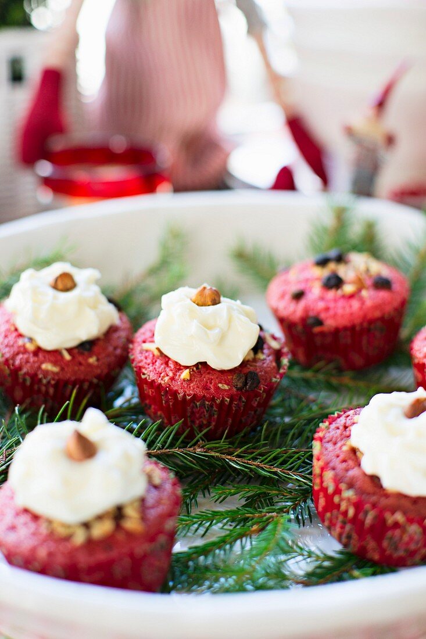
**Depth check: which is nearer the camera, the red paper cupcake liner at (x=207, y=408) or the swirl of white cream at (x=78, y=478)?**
The swirl of white cream.

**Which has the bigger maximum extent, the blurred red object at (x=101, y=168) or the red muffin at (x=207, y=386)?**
It's the blurred red object.

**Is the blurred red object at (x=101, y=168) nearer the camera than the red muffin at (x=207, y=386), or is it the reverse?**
The red muffin is the nearer one.

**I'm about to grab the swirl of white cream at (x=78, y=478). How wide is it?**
Just about 5.4 cm.

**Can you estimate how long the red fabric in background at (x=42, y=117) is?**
Estimated 6.9 cm.

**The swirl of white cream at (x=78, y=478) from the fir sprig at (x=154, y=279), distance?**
Straight line: 24.8 cm.

